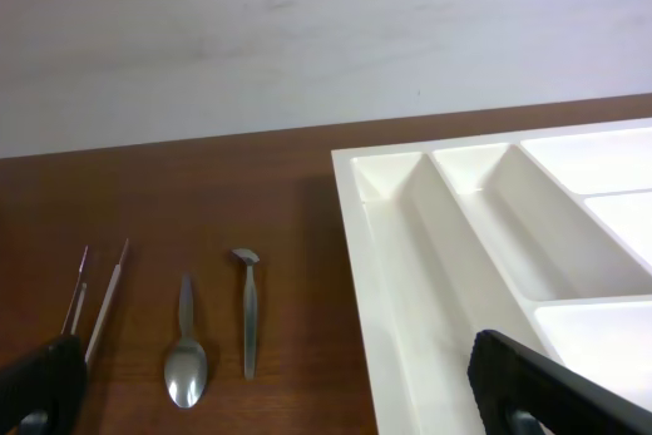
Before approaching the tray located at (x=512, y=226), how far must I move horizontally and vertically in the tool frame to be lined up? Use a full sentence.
The alignment correction needed for the tray located at (x=512, y=226) in the tool frame is 8.3in to the right and 4.1in down.

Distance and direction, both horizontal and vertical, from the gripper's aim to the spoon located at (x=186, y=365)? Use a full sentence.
In the wrist camera view, aligning the jaws with the spoon located at (x=186, y=365) takes a move of 2.4in to the left and 5.3in down.

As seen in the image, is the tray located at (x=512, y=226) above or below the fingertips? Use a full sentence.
The tray located at (x=512, y=226) appears above the fingertips in the image.

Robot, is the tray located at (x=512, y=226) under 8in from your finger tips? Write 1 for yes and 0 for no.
0

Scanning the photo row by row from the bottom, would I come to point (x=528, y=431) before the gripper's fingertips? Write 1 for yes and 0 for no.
1.

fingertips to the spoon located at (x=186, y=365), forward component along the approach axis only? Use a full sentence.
The axial distance from the jaws to the spoon located at (x=186, y=365) is 4.8in.

